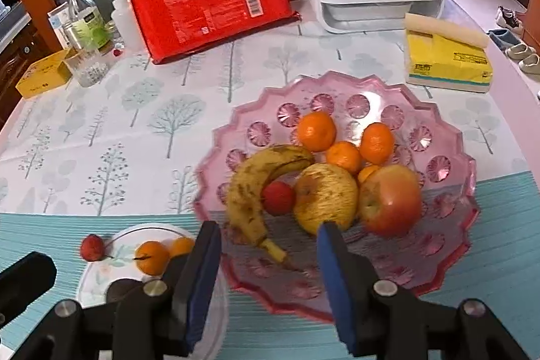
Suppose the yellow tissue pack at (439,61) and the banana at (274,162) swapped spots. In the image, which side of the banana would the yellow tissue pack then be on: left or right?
Left

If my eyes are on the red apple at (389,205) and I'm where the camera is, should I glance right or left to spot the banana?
Left

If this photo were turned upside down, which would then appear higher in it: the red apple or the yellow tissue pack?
The red apple

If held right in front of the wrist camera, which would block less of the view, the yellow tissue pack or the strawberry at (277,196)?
The strawberry

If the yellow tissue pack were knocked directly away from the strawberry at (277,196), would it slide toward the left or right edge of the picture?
Right

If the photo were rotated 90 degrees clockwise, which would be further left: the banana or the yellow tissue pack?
The banana

